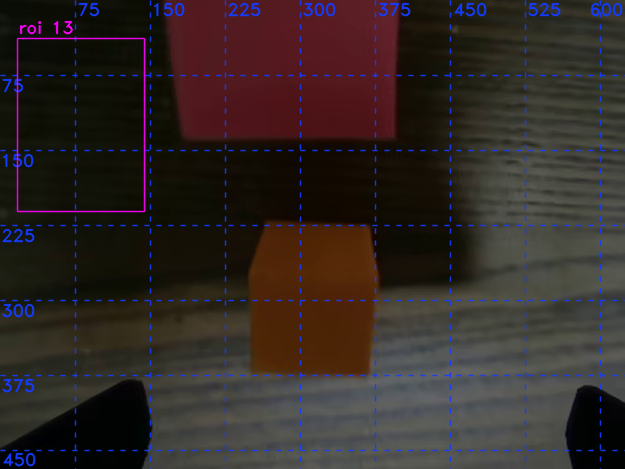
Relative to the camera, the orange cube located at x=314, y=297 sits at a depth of 96 millimeters.
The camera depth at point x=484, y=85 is 105 millimeters.
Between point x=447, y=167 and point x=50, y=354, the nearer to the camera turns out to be point x=447, y=167.
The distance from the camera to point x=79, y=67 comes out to 108 millimeters.
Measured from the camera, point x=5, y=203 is 120 millimeters away.
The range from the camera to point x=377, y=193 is 116 millimeters.
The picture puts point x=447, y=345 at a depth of 131 millimeters.
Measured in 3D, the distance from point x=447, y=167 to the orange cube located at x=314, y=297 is 45 millimeters.
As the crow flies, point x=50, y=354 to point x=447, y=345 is 108 millimeters.
